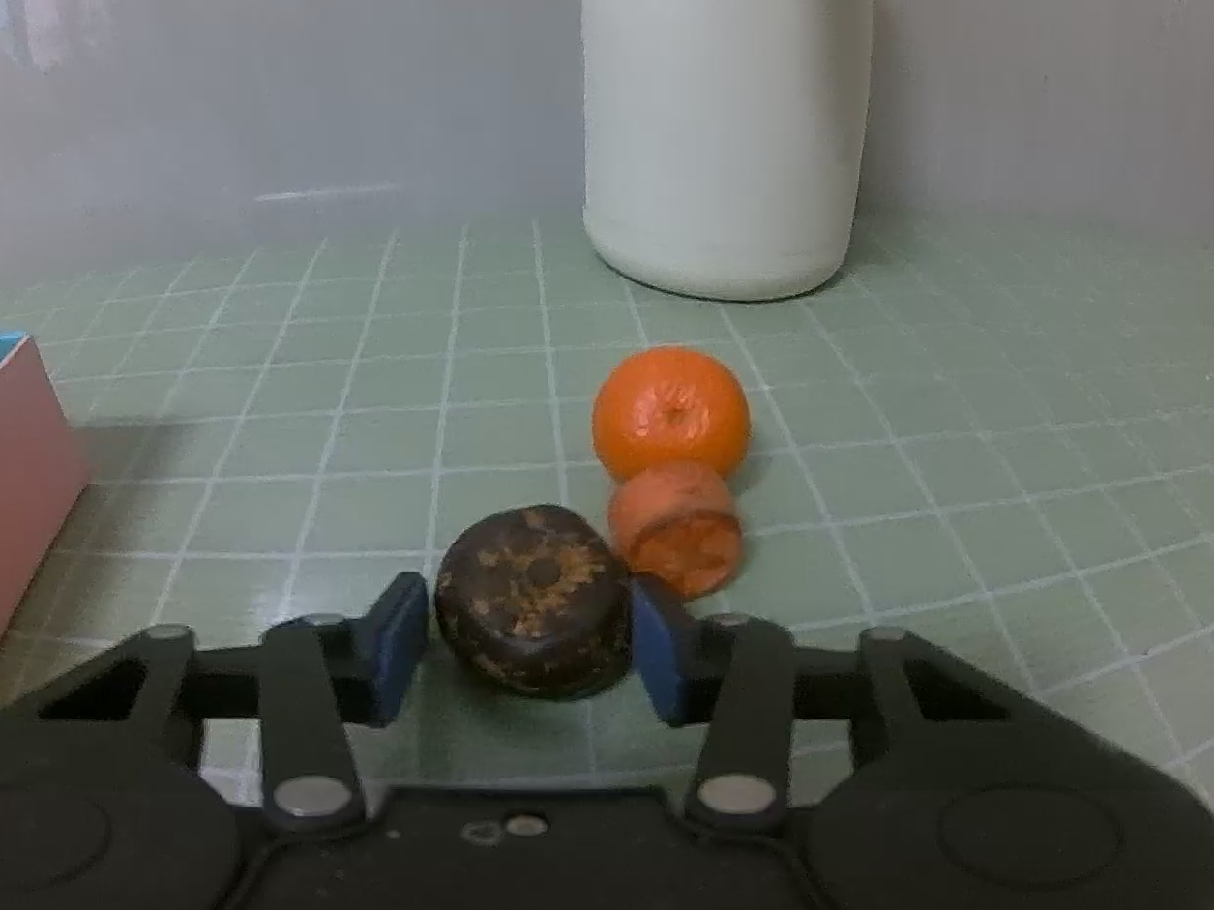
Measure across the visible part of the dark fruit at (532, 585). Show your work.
Physical span ≈ 4.1 cm
Edge pixels: (532, 505), (532, 698)
Span in the image = 698 − 505 = 193 px
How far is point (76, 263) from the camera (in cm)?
39.3
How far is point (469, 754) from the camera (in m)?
0.13
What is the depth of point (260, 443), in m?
0.22
